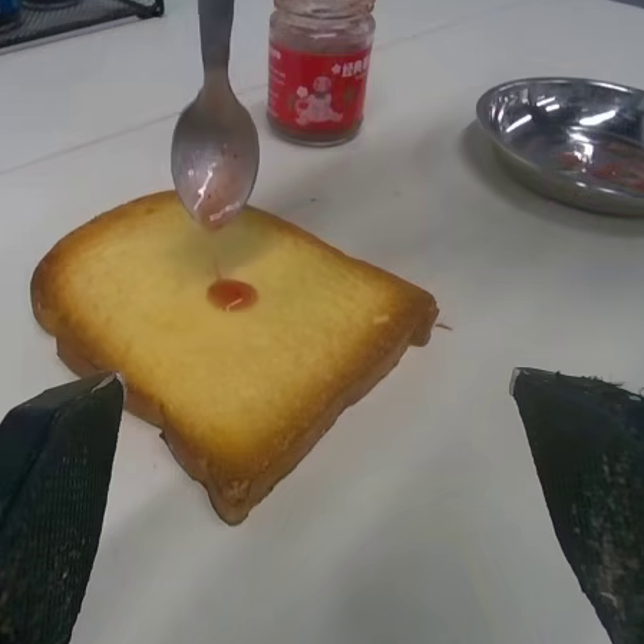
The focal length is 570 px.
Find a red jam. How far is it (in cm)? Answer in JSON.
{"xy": [231, 296], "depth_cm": 20.7}
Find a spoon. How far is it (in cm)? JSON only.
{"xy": [212, 135], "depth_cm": 17.4}
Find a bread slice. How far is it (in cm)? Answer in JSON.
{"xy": [231, 339], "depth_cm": 19.2}
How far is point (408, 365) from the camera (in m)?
0.212
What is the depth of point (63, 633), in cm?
7.3
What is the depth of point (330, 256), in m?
0.225
